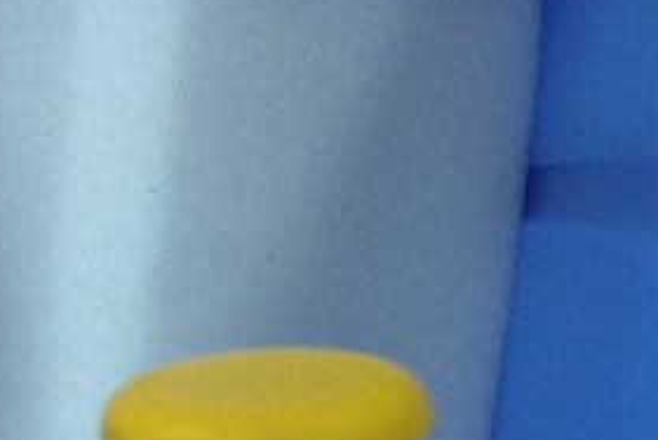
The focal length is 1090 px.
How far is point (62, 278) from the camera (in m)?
0.243
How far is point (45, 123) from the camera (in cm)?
24.0
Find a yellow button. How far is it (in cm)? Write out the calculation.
Pixel: (254, 424)
Endpoints: (102, 425), (428, 425)
Span in the image = 428 - 102 = 326 px
Real span ≈ 4.3 cm
Depth = focal length · real span / span in the image = 1090 · 4.3 / 326 = 14.4 cm
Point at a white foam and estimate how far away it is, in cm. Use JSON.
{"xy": [78, 125], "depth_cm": 24.0}
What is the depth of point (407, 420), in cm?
14.1
